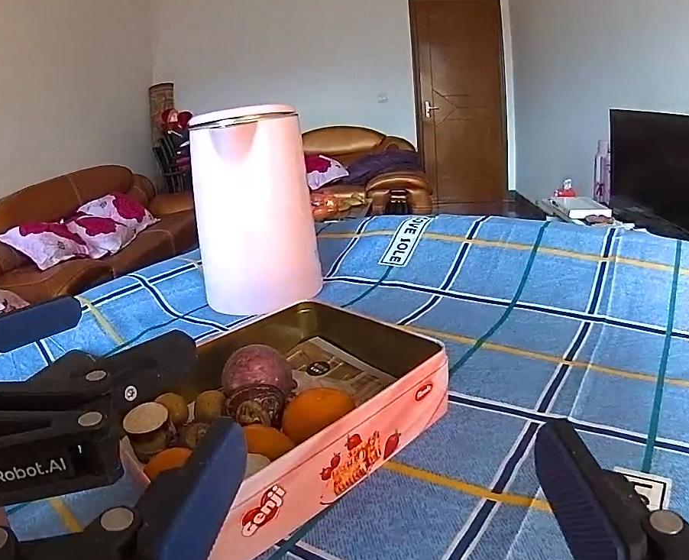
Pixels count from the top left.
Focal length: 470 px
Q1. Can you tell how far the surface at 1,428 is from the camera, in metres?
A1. 0.102

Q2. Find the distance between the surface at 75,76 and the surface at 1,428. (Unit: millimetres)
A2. 3974

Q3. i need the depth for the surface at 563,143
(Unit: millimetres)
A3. 2981

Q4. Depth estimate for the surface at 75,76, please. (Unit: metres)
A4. 3.049

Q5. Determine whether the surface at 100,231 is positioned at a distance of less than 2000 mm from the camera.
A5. Nope

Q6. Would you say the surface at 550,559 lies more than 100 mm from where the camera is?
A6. Yep

